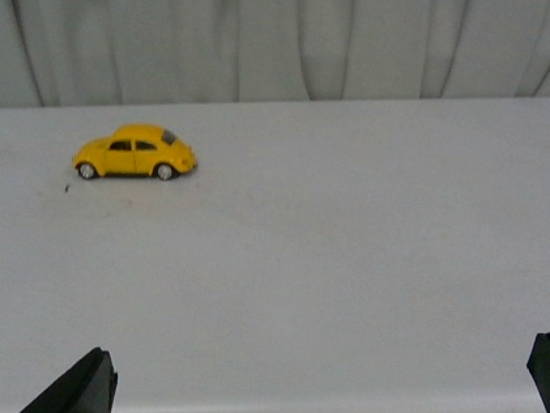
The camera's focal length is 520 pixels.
Input: if the hand moves 0.2 m straight ahead, does it still fall short of the toy
True or false?
Output: True.
Input: In the photo, does the toy appear to the left of the hand? True or false?
Output: True.
